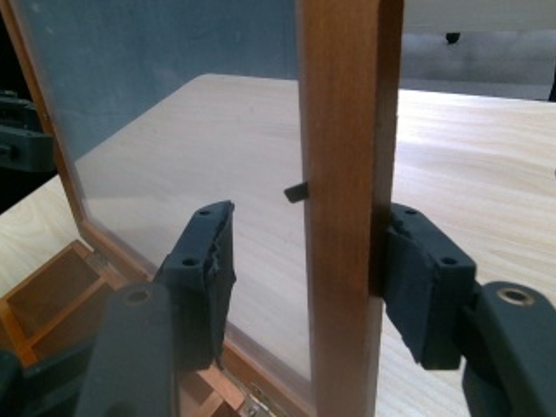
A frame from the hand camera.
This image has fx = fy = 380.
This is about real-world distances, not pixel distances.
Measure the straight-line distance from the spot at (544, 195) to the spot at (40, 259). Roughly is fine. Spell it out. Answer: forty-five centimetres
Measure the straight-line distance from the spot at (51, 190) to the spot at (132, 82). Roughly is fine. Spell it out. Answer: forty-one centimetres
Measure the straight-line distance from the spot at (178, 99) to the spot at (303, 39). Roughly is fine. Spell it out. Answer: six centimetres
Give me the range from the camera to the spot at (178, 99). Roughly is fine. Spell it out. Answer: twelve centimetres
